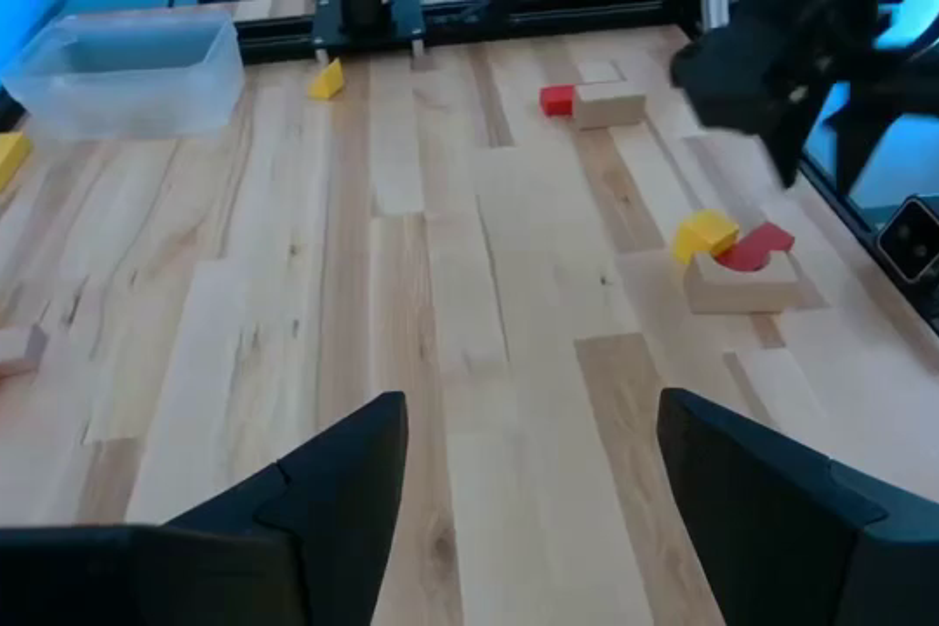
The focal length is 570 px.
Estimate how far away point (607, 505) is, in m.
0.295
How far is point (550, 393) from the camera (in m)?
0.341
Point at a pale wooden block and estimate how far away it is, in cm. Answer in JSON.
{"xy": [724, 289], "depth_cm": 36.2}
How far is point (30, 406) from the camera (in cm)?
34.6
